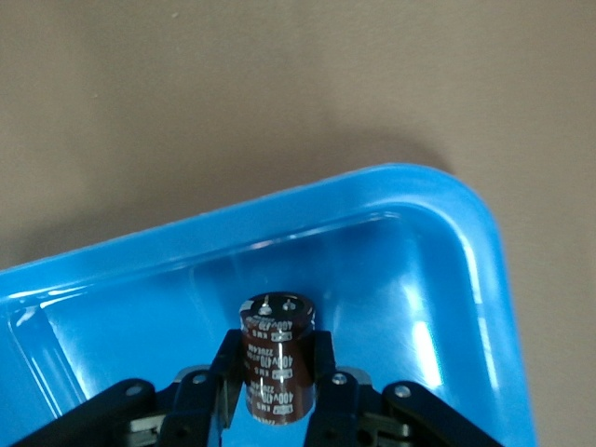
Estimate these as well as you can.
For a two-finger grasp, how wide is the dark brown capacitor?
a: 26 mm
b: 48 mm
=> a
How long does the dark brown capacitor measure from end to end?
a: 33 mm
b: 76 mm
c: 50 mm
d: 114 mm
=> c
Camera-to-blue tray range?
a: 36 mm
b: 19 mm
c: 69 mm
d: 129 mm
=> d
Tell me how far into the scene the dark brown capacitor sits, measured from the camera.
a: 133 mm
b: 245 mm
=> a
